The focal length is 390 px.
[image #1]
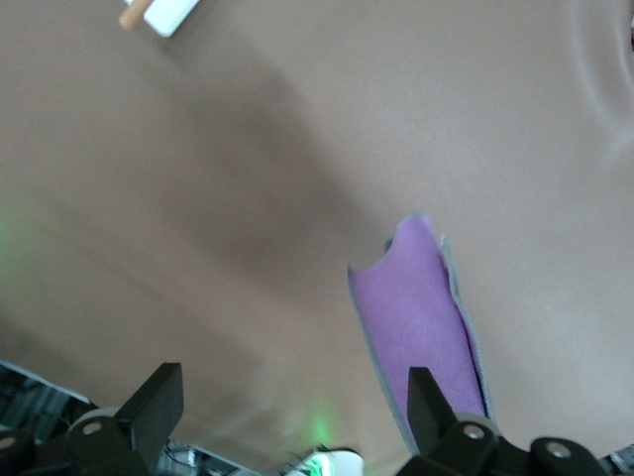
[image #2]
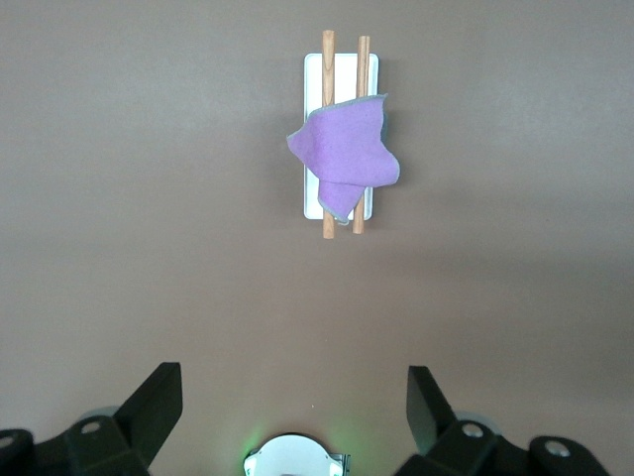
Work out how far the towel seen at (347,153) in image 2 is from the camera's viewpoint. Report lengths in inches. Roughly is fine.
18 inches

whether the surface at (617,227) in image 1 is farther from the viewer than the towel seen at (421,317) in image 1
Yes

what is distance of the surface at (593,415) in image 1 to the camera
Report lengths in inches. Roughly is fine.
42 inches

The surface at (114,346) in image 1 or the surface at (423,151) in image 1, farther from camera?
The surface at (114,346) in image 1

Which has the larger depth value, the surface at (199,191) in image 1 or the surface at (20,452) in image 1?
The surface at (199,191) in image 1

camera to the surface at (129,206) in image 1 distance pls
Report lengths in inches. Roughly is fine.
23 inches

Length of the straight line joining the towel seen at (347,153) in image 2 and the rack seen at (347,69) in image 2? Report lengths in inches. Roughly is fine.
7 inches

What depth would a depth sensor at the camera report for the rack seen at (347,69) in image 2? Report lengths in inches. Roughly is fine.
22 inches

